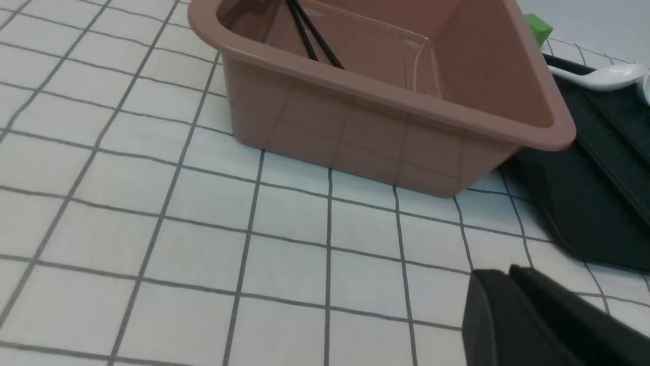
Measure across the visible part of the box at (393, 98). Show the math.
Real size ≈ 20.4 cm
Opposite edges: (228, 98), (562, 98)
Size in pixels = 562 - 228 = 334 px
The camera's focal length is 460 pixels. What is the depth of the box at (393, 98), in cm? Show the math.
Distance from the camera = focal length × real size / size in pixels = 460 × 20.4 / 334 = 28.1 cm
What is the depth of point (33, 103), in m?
0.277
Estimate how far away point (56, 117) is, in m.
0.275
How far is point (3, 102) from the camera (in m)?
0.272
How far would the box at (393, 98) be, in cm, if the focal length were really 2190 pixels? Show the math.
Distance from the camera = focal length × real size / size in pixels = 2190 × 20.4 / 334 = 133.8 cm
